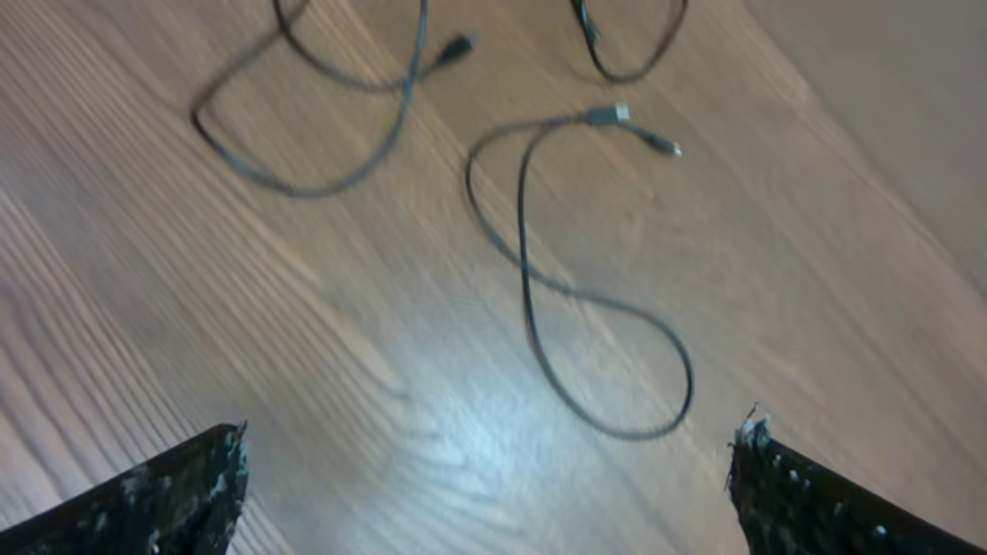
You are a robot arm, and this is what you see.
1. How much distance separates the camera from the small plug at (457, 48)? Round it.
Roughly 45 cm.
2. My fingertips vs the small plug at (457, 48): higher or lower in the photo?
Lower.
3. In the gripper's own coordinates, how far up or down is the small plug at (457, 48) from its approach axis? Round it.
Up 6 cm.
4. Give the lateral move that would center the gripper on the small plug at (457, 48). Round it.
Left 3 cm.
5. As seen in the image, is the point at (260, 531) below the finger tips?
Yes.
